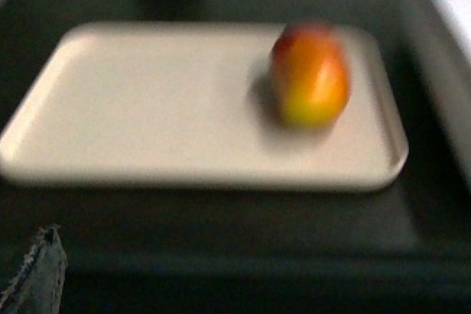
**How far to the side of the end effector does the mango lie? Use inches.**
right 1.7 inches

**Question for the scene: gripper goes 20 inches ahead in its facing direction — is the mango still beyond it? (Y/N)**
N

